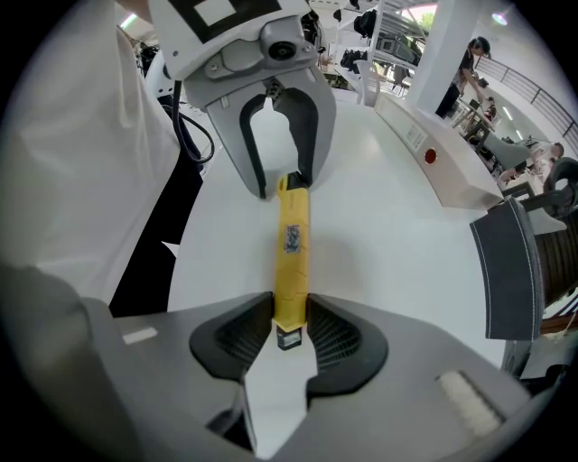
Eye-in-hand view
<question>does the spot at (385,178) sit closer to the lens than the spot at (353,228) does
Reply YES or NO.</question>
<answer>NO.</answer>
<question>Say the depth of the spot at (332,103). I need it in mm.</question>
<answer>In this image, the depth of the spot at (332,103) is roughly 88 millimeters.</answer>
<question>What distance is the spot at (226,245) from the camera at (mm)?</question>
<answer>The range from the camera to the spot at (226,245) is 129 millimeters.</answer>
<question>Is the gap between the camera and the spot at (257,189) smaller than 300 millimeters? Reply YES or NO.</question>
<answer>YES.</answer>
<question>Is the spot at (276,121) or the spot at (340,189) the nearer one?</question>
<answer>In the comparison between the spot at (276,121) and the spot at (340,189), the closer to the camera is the spot at (340,189).</answer>
